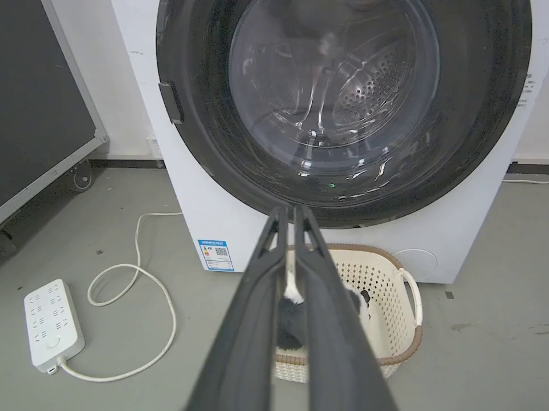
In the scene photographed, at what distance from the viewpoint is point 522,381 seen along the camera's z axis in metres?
0.471

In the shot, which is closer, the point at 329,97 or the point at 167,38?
the point at 167,38

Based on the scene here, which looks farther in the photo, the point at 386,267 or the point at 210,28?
the point at 386,267

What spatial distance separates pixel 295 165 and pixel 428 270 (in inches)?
15.20

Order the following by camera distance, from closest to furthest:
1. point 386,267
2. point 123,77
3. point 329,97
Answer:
point 329,97
point 386,267
point 123,77

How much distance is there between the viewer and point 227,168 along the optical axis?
0.482m

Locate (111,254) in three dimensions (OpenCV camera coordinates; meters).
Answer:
(-0.488, 0.148, 0.876)

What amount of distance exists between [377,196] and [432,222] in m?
0.158

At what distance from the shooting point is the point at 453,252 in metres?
0.552

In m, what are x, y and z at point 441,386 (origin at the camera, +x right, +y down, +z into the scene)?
(0.309, 0.339, 0.490)

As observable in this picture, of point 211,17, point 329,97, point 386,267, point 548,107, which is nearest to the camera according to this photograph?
point 211,17

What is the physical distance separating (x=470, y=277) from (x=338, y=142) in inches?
20.03

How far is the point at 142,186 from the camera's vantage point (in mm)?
1175

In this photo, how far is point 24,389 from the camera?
58.9 centimetres

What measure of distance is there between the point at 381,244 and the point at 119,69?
1077 millimetres

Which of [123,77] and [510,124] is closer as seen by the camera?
[510,124]

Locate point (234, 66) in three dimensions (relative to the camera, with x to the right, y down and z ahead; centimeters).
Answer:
(-6.2, -21.5, 42.9)

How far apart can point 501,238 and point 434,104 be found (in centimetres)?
59.9

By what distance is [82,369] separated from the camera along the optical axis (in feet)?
2.002

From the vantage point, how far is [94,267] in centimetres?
84.3

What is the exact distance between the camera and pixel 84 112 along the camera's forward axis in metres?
1.099

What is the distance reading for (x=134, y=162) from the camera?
128.3 cm

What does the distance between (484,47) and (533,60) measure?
93 mm
